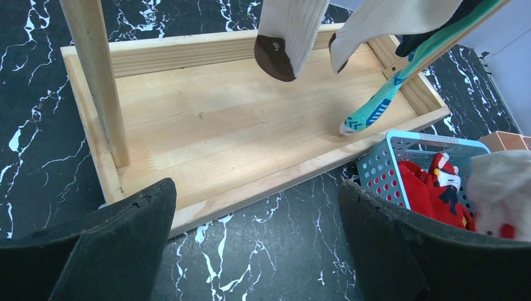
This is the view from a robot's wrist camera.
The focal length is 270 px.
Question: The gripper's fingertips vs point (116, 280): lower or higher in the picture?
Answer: Higher

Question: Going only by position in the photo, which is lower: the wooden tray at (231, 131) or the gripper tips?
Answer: The gripper tips

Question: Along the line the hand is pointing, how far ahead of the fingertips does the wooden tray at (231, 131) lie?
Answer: 18.3 centimetres

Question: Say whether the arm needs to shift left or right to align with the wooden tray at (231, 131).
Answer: Left

